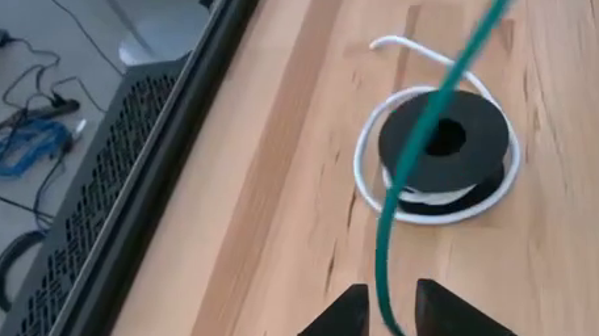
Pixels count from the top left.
- Looking at the image, how far left or right of the fingertips is the black spool at <461, 158>? Tell me briefly.
- 1.7 in to the right, approximately.
- In its own camera frame, must the tool tip rise or drop to point straight at the black spool at <461, 158>? Tell me briefly.
- Up, in the camera frame.
- How much farther forward along the approach axis is the black spool at <461, 158> than the fingertips? Tell me briefly.
- Approx. 4.7 in.
